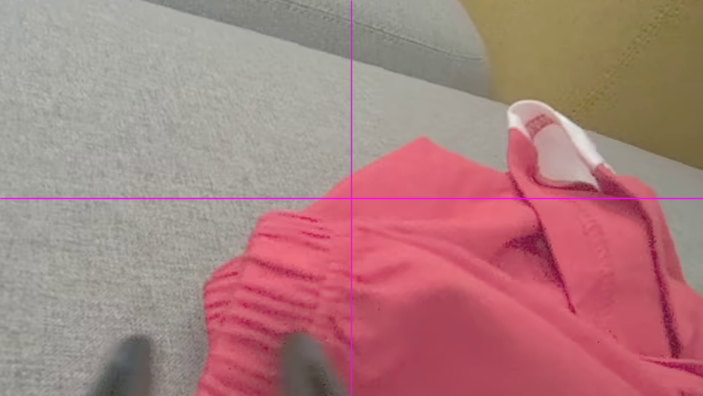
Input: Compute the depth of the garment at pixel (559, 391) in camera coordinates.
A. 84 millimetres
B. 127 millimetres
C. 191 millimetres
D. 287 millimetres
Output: B
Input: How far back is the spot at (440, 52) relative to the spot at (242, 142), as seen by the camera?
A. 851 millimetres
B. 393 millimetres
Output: B
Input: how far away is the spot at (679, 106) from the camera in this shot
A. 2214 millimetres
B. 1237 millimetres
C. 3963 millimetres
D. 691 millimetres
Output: D
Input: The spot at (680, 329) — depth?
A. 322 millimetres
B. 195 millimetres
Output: B
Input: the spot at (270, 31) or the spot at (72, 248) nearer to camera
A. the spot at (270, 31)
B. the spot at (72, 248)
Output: B
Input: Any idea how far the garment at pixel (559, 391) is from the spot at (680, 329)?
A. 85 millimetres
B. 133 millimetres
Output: A
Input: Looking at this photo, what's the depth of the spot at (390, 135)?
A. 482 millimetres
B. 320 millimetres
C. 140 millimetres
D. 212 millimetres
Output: B
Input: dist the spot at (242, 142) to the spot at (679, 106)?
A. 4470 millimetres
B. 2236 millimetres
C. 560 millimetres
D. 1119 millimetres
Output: C
